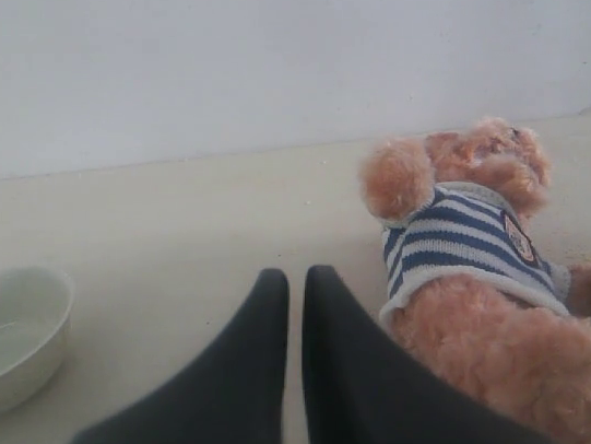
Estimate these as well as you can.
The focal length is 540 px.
The white bowl near <0, 338>: how much farther than the teddy bear near <473, 243>? Measure in metres. Number only. 0.110
Does pixel <142, 142> fall at a range of less than 1.4 meters from the camera? Yes
Depth of pixel <429, 9> from the viewer? Measure in metres. Number only. 0.654
what is distance of pixel <505, 245> to the camera
Measure in metres. Number only. 0.338
Assess if pixel <144, 319> is at a larger distance from the camera than pixel <547, 23>. No
What's nearer the camera in this picture, pixel <569, 406> or pixel <157, 107>? pixel <569, 406>
